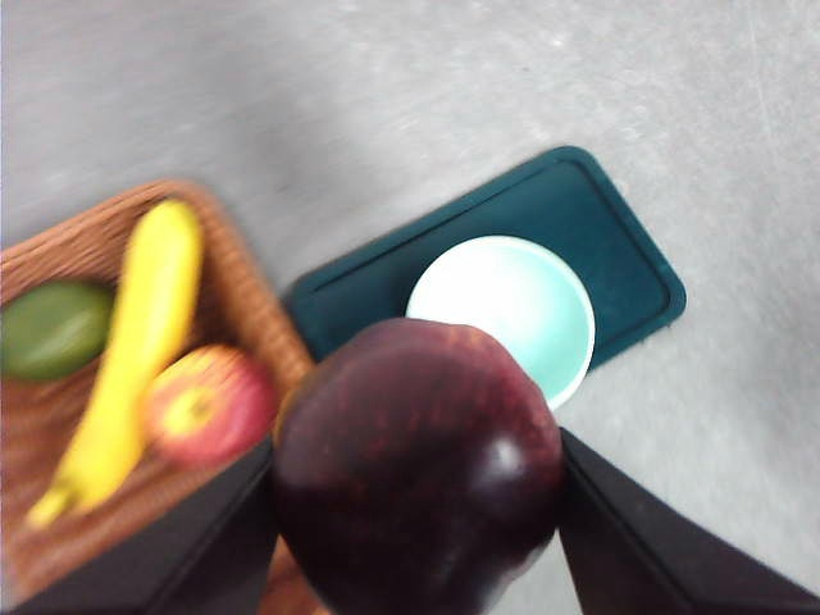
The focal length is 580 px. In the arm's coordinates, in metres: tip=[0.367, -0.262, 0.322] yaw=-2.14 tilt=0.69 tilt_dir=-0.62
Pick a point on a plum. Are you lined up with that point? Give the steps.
Plum: pixel (418, 483)
Where the gripper would land if lowered vertically: (424, 448)
Error right in the image: about -0.003 m
Error up in the image: about -0.009 m
Image right, in the arm's axes = (cos(yaw), sin(yaw)) = (cos(-2.14), sin(-2.14)) = (-0.539, -0.842)
Image up, in the arm's axes = (-sin(yaw), cos(yaw)) = (0.842, -0.539)
Move = error right * image right + error up * image up = -0.003 * (-0.539, -0.842) + (-0.009) * (0.842, -0.539) = (-0.006, 0.007) m
New position = tip + move = (0.367, -0.262) + (-0.006, 0.007) = (0.361, -0.255) m
Distance to move = sqrt((-0.006)^2 + 0.007^2) = 0.009 m
Lined up (within 0.02 m)? 0.009 < 0.02, so yes
